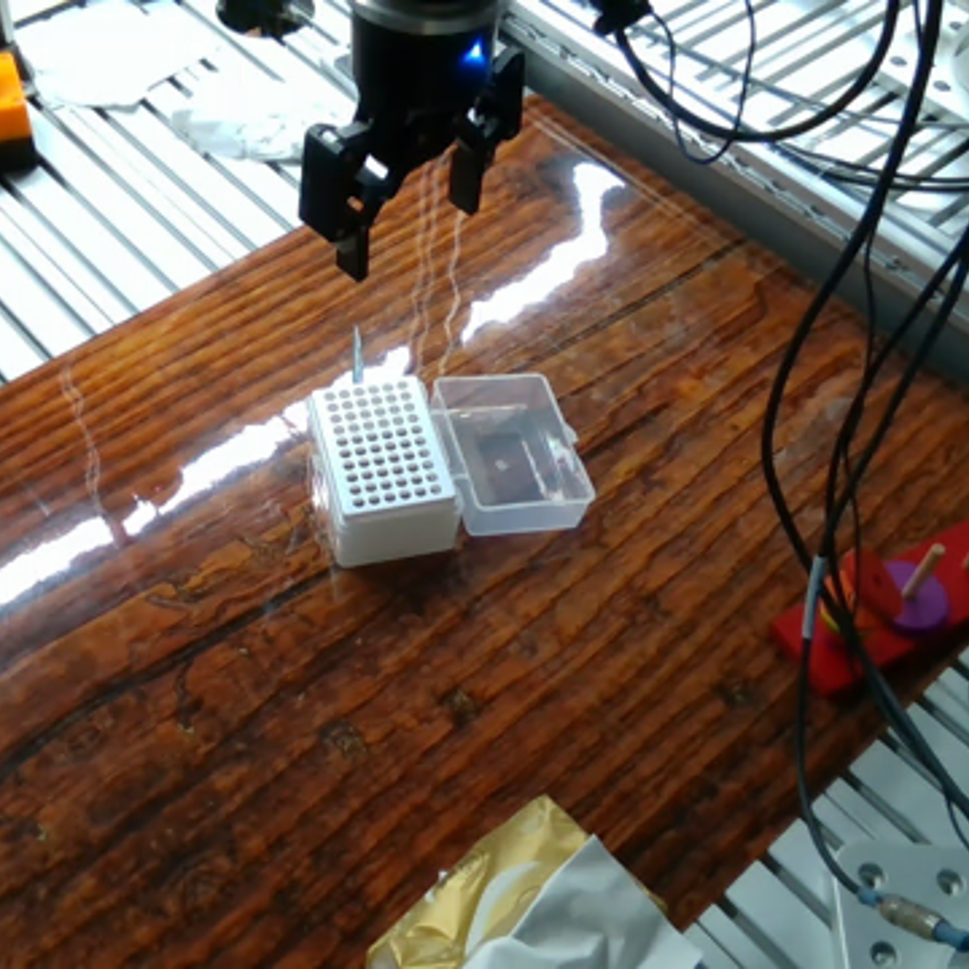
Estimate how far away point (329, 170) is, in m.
0.644
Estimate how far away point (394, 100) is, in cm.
63.2
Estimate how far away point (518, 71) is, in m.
0.694
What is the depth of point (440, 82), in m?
0.621
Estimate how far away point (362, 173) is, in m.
0.677
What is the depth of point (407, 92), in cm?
62.6
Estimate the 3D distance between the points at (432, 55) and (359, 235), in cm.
11.8
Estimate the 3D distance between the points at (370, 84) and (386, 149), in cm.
3.8
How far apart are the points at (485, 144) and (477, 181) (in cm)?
2.7
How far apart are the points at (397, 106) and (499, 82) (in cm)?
8.3
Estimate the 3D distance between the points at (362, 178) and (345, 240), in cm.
3.6
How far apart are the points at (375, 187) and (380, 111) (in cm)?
4.4
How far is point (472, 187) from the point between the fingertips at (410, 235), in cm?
4.7
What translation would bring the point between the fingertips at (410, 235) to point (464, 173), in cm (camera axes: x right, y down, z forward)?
3.2, -3.7, -0.1
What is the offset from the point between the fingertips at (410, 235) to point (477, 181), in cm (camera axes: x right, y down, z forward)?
4.0, -3.1, -0.6
